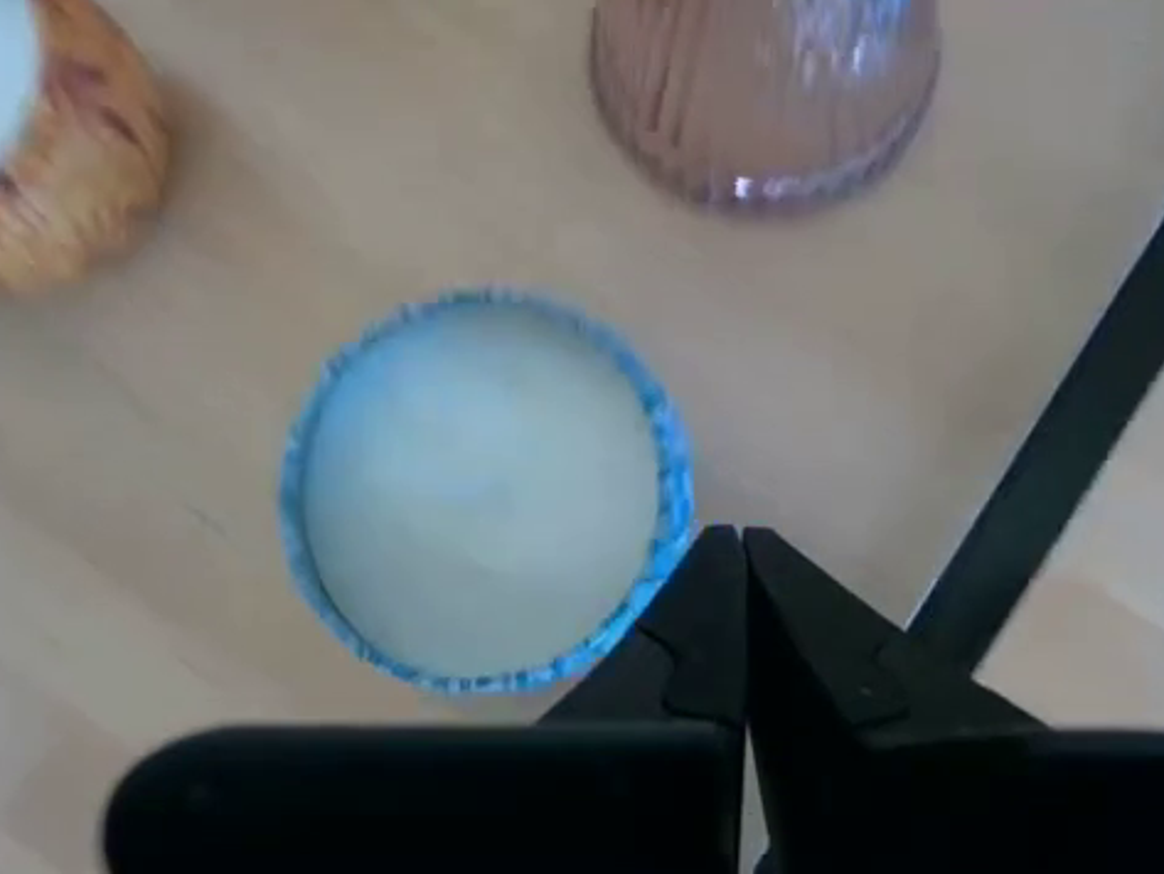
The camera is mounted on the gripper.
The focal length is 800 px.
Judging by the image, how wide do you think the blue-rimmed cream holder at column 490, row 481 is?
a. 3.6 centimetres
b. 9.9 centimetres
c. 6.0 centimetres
c
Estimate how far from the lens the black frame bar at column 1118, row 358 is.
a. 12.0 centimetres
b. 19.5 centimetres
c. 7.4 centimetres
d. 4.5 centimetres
a
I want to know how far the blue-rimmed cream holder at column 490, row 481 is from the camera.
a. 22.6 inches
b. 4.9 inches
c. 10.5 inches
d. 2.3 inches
b
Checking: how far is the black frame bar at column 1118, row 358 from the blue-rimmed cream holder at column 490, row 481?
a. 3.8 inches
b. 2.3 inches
a
